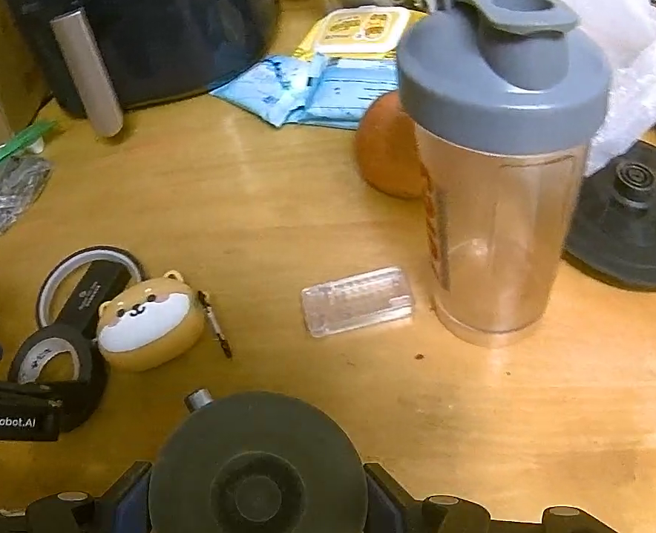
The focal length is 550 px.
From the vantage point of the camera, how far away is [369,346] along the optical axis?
0.333m

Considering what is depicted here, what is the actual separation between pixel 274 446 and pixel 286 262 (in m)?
0.263

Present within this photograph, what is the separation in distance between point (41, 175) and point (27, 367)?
26.6 cm

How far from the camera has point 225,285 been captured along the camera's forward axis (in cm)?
38.3

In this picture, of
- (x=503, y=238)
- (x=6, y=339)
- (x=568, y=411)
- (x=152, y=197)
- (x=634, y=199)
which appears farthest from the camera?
(x=152, y=197)

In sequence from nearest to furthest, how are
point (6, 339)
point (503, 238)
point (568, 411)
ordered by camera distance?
point (503, 238)
point (568, 411)
point (6, 339)

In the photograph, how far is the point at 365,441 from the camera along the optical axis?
0.964ft

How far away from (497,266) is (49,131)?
0.548 metres

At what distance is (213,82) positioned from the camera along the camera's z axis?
546 millimetres

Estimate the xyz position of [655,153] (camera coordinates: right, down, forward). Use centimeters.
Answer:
(25.8, -9.6, 37.7)

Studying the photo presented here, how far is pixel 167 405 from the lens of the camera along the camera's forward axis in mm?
327

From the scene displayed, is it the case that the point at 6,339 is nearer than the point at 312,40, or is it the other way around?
the point at 6,339

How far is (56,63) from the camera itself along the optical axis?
515 mm

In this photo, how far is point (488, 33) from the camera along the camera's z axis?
0.587 ft

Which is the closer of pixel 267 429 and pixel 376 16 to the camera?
pixel 267 429

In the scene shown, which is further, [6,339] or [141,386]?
[6,339]

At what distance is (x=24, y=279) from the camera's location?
0.431 m

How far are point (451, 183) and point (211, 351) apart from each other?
19.2 cm

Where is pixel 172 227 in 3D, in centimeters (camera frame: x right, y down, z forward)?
(-12.3, -3.3, 43.4)

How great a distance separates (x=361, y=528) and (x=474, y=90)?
149mm

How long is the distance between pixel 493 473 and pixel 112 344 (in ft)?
0.760

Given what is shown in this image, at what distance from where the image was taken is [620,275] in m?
0.318

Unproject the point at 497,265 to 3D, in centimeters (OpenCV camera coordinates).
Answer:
(8.3, -0.2, 26.4)
